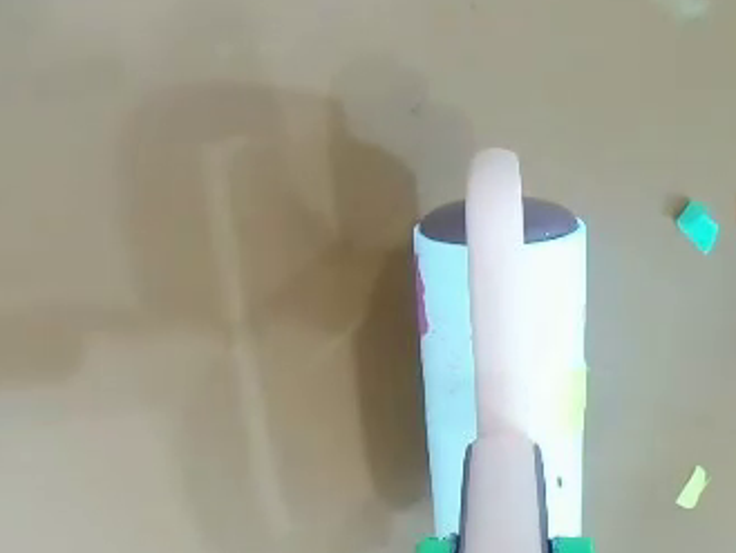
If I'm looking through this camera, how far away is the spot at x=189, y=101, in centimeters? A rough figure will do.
19 cm from the camera.

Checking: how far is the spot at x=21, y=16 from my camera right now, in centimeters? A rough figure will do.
Roughly 16 cm from the viewpoint.

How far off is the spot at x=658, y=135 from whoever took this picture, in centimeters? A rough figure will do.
28 cm.

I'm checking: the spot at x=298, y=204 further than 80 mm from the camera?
Yes.

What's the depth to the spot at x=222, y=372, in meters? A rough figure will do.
About 0.21 m from the camera.

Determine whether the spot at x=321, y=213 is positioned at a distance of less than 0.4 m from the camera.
Yes.

